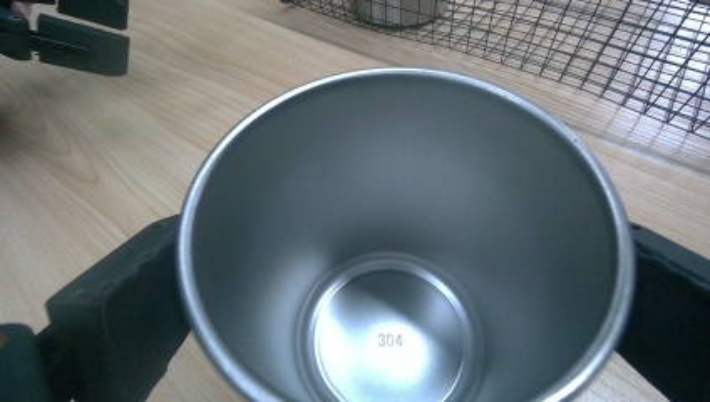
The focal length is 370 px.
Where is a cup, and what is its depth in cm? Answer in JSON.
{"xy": [402, 208], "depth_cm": 10.4}
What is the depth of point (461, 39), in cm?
28.3
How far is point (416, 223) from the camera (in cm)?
10.6
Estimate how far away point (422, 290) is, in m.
0.11
